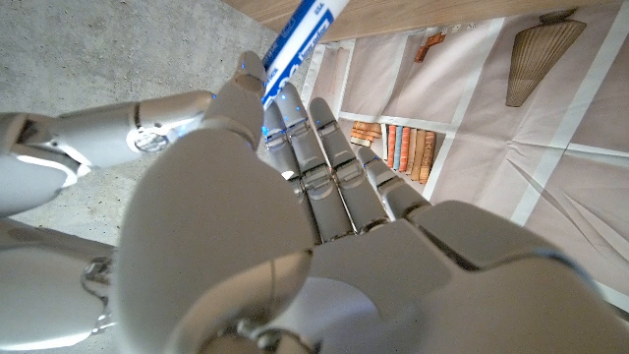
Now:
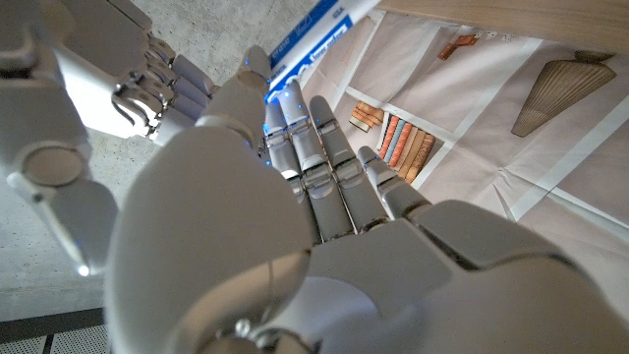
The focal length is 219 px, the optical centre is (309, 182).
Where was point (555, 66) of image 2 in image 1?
[525, 35]
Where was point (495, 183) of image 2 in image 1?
[509, 157]
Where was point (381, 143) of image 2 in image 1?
[386, 152]
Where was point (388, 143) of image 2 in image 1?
[393, 150]
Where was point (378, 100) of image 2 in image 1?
[372, 115]
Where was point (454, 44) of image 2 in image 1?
[425, 46]
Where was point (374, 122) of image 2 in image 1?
[374, 136]
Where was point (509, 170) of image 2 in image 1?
[517, 141]
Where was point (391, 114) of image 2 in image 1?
[387, 124]
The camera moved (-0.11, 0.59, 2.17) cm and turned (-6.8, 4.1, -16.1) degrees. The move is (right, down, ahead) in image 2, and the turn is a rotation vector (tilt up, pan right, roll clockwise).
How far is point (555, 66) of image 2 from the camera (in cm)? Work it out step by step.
In image 1: (525, 35)
Lens distortion: small, but non-square pixels can throw off triangulation
Estimated depth ~ 34.5 cm
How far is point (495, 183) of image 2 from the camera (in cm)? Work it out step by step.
In image 1: (509, 157)
Lens distortion: small
Without the rotation = (509, 157) rotated by (6.8, -4.1, 16.1) degrees = (486, 185)
Disparity in x = 486 - 495 = -9 px, too small to triangulate
Estimated depth ~ 37.3 cm
